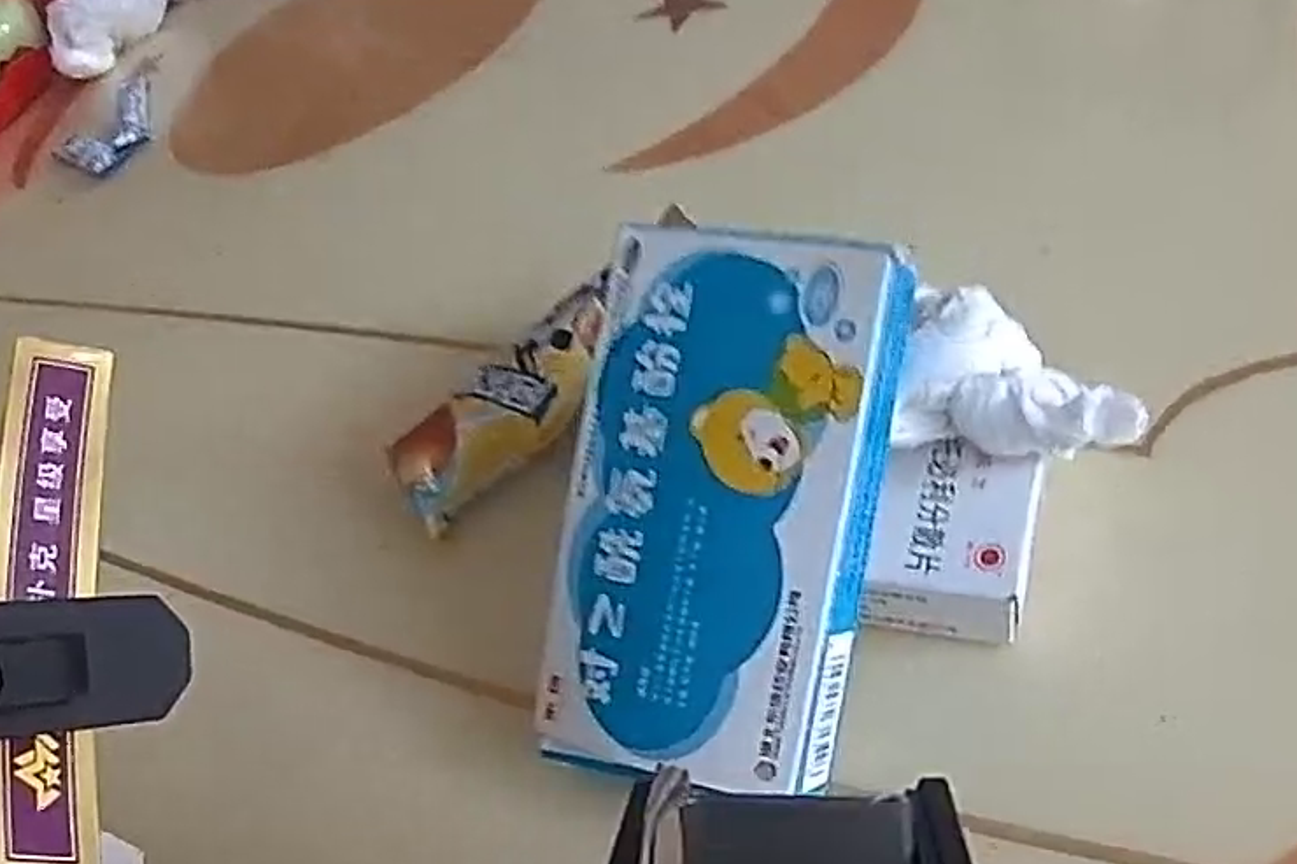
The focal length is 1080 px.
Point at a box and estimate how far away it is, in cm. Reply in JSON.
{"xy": [728, 472], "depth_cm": 20.6}
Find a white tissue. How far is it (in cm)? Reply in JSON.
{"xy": [971, 377], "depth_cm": 21.5}
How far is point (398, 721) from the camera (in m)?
0.250
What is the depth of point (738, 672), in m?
0.205
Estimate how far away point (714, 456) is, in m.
0.207
